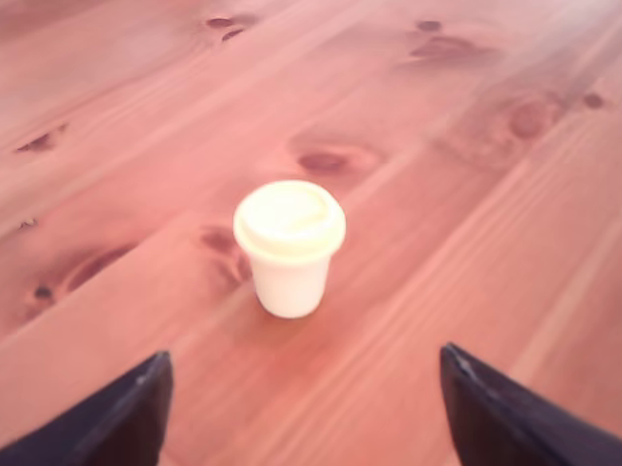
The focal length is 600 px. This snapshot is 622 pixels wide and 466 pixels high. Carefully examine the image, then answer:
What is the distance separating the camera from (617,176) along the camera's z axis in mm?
282

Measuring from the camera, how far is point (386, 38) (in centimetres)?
36.9

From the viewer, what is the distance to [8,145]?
28.6 cm

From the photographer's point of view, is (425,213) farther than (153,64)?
No

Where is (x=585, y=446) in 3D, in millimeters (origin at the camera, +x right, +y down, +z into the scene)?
(38, 30, 86)

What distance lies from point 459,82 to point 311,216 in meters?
0.18

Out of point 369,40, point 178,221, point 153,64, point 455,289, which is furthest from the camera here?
point 369,40

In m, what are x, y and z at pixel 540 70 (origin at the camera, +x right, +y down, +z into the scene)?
(0.128, -0.091, 0.346)

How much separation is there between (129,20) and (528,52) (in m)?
0.24

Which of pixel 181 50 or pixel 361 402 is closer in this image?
pixel 361 402

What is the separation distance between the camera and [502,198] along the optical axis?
0.27 meters

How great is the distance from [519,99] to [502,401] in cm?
25.6

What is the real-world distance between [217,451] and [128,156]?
0.510 ft

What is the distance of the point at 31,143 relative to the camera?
287 mm

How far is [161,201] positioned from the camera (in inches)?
10.29

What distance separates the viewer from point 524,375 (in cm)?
20.7

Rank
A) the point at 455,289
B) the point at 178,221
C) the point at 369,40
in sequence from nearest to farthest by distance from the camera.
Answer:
the point at 455,289 < the point at 178,221 < the point at 369,40

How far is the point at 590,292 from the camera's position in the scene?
23.3cm

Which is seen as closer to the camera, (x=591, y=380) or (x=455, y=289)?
(x=591, y=380)

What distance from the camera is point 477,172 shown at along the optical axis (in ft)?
0.92

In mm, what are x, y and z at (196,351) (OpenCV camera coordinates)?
(-40, 41, 208)

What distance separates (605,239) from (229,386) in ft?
0.54

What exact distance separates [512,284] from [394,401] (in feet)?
0.23
